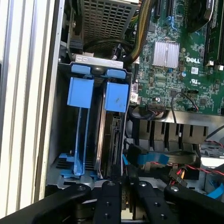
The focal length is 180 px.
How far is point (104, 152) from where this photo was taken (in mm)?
181

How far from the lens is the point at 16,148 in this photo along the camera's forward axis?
315mm

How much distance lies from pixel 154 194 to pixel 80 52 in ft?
0.50

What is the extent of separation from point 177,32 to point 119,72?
0.22 m

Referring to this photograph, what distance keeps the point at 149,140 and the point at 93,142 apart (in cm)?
7.8

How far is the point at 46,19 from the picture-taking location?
0.32m

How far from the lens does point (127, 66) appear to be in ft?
0.83

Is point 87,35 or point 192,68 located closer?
point 87,35

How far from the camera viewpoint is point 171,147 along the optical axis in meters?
0.24

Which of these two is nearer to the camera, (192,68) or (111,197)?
(111,197)

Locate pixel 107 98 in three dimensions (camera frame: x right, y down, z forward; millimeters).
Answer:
(-4, -13, 171)

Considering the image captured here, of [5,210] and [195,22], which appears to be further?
[5,210]

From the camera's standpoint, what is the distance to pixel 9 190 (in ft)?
1.03

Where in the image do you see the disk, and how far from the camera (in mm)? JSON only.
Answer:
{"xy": [110, 140], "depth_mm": 180}

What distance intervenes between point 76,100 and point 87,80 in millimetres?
21

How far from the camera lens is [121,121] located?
18.1 cm

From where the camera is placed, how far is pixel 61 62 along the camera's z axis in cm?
16.9

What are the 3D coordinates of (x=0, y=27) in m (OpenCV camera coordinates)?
(-0.191, -0.144, 0.308)
